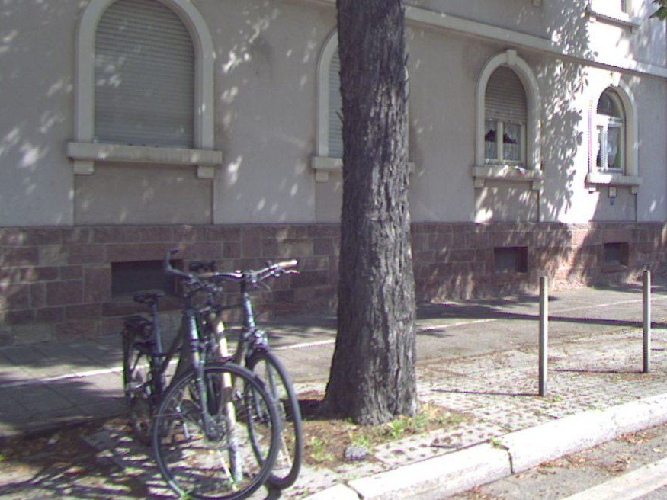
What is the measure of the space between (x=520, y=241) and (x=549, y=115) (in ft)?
7.35

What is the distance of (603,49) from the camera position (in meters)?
13.3

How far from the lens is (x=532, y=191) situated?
40.8 feet

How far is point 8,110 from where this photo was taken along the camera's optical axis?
7674 millimetres

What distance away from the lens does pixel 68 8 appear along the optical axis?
7.94m

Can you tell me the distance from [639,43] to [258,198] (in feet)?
29.4

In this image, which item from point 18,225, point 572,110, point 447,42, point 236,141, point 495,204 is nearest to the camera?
point 18,225

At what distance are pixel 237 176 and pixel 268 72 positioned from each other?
1320mm

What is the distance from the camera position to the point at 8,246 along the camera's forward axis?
7.67 meters

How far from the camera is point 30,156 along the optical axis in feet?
25.7

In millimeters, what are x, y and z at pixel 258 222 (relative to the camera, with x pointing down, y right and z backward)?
(-338, -887, -9318)

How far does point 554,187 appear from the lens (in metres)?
12.7

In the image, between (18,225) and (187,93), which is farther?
(187,93)

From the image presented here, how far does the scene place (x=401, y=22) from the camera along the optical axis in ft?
16.2

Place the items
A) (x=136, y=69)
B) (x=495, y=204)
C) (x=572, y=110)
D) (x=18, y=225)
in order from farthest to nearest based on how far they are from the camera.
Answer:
(x=572, y=110) > (x=495, y=204) > (x=136, y=69) > (x=18, y=225)

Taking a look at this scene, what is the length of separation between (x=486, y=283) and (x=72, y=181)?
20.9 feet

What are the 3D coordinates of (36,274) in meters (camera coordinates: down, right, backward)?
(0.23, -2.94, -7.83)

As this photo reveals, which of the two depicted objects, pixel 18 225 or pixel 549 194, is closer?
pixel 18 225

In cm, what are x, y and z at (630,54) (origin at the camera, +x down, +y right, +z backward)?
(-361, 571, -1394)

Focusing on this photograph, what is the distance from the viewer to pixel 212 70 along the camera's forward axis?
8891mm

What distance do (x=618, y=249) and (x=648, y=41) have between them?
13.3 feet

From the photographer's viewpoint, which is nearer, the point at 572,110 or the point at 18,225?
the point at 18,225

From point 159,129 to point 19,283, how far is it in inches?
86.0
